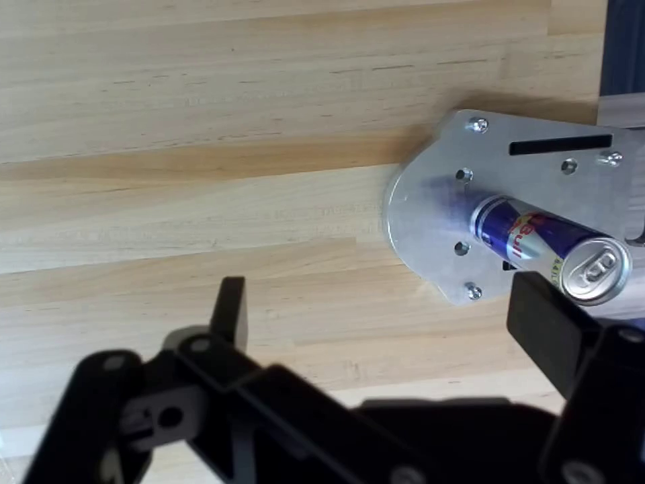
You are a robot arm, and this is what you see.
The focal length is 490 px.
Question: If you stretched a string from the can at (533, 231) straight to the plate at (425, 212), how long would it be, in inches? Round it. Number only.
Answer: 4

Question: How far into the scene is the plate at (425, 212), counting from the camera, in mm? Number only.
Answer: 462

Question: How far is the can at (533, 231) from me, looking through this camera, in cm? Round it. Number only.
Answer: 39

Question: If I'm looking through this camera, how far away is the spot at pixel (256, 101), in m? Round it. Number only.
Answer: 0.43

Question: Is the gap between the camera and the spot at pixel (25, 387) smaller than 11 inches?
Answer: No

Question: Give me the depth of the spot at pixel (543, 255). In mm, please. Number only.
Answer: 367

